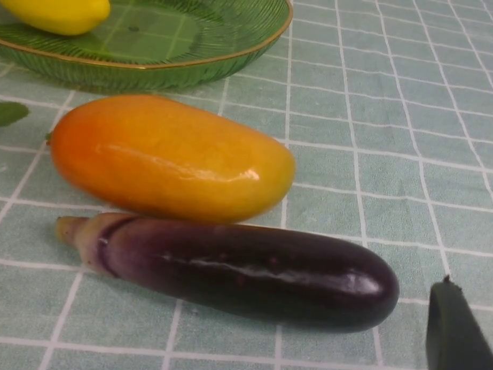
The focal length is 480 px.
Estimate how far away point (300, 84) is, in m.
0.388
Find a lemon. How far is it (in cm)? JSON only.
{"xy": [68, 17], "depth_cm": 34.8}
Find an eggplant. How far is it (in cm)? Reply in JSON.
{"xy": [288, 277], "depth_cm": 19.9}
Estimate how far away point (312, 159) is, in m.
0.322
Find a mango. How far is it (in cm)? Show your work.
Pixel: (163, 158)
Edges: (56, 124), (281, 199)
Span in pixels = √((281 − 56)² + (199 − 124)²) = 237 px
Physical span ≈ 11.5 cm
Depth = focal length × physical span / span in pixels = 480 × 11.5 / 237 = 23.3 cm
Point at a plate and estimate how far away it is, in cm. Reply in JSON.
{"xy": [167, 44], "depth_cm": 39.1}
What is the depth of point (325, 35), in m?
0.458
